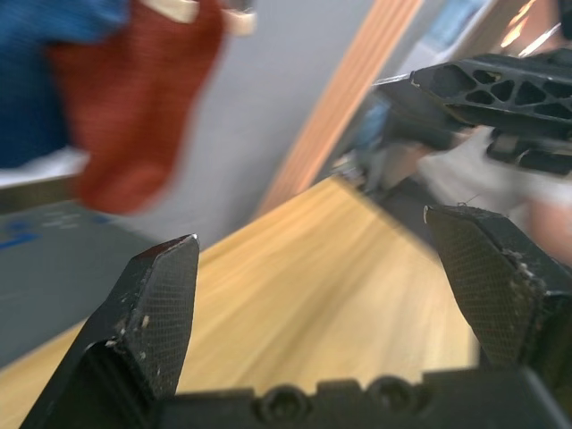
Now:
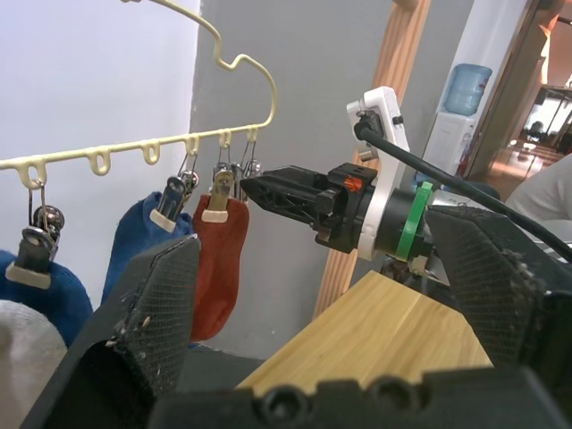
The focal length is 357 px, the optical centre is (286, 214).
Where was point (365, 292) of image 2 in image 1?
[320, 197]
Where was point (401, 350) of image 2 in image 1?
[351, 265]
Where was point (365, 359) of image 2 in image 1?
[313, 269]
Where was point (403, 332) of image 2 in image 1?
[354, 246]
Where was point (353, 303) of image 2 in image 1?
[307, 206]
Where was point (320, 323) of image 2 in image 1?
[269, 220]
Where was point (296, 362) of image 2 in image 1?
[237, 259]
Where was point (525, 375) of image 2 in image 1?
on the gripper
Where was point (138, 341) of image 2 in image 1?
on the gripper
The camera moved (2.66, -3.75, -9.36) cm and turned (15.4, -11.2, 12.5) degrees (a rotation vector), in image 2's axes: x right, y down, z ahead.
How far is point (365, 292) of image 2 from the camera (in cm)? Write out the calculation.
Match in image 1: (320, 197)
Lens distortion: small
With the camera's turn undone = (320, 197) rotated by (-15.4, 11.2, -12.5) degrees = (400, 280)
Parallax in x = 400 - 365 = 35 px
Pixels from centre = 400 - 286 = 114 px
Depth = (focal length × move right - pixels from centre × move ahead) / parallax = (357 × 2.66 - 114 × (-9.36)) / 35 = (949.62 - (-1067.04)) / 35 = 2016.66 / 35 = 57.6 cm
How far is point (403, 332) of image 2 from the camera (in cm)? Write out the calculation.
Match in image 1: (354, 246)
Lens distortion: small
With the camera's turn undone = (354, 246) rotated by (-15.4, 11.2, -12.5) degrees = (454, 326)
Parallax in x = 454 - 403 = 51 px
Pixels from centre = 454 - 286 = 168 px
Depth = (focal length × move right - pixels from centre × move ahead) / parallax = (357 × 2.66 - 168 × (-9.36)) / 51 = (949.62 - (-1572.48)) / 51 = 2522.1 / 51 = 49.5 cm
